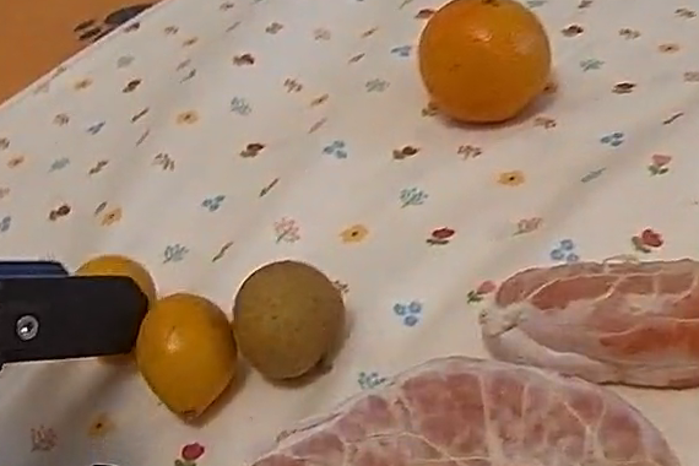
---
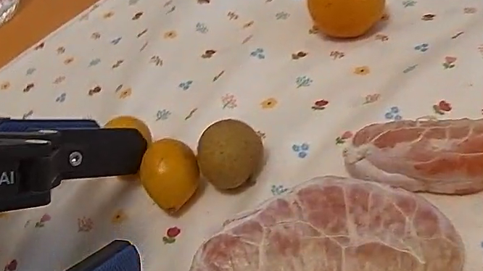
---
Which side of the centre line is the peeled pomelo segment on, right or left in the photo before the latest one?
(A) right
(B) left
A
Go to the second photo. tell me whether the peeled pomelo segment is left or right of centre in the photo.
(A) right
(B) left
A
